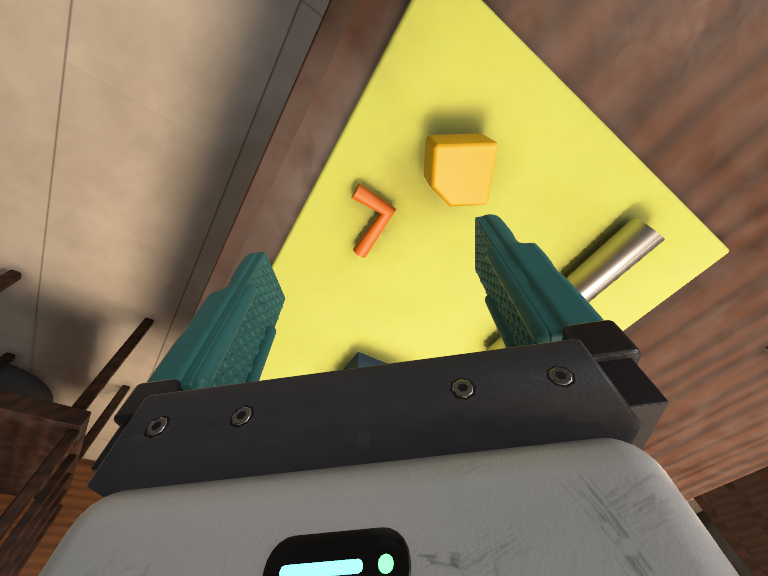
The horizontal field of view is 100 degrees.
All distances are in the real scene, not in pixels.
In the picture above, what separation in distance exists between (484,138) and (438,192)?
55mm

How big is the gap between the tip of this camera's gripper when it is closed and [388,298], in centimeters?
22.7

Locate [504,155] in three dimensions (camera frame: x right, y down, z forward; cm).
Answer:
(11.0, -12.1, 29.4)

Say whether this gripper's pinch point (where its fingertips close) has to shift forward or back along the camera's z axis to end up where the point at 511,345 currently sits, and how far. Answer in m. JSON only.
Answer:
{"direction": "back", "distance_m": 0.044}

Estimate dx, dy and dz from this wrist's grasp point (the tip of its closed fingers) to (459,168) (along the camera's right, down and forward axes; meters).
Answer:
(0.066, -0.083, 0.106)

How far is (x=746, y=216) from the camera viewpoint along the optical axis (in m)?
0.36

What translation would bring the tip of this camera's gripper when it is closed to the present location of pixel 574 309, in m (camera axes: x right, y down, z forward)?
(0.055, 0.019, -0.068)

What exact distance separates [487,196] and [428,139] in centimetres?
6.9

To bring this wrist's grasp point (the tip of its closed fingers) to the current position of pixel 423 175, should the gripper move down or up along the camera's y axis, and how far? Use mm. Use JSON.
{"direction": "up", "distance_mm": 91}

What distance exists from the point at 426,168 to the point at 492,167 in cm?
5.5

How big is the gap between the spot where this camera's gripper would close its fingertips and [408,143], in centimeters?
17.5

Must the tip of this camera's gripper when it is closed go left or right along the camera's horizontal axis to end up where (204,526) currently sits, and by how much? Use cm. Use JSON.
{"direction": "left", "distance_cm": 2.1}

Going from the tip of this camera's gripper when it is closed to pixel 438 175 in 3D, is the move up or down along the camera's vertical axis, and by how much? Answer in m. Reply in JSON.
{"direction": "up", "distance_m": 0.078}

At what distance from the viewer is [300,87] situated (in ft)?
0.86

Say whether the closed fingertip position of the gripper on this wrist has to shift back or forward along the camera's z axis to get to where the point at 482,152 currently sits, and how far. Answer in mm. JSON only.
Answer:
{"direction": "forward", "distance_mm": 100}

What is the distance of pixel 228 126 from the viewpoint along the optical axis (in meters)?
0.95

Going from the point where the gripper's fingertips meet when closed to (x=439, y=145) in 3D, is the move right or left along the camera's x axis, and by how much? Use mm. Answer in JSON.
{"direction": "right", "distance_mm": 48}

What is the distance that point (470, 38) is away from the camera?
24.4cm

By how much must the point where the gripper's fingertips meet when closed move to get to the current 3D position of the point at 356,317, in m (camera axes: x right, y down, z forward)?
(-0.028, 0.049, 0.238)

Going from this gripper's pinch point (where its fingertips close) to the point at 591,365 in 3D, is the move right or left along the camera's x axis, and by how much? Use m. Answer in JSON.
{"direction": "right", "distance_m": 0.043}
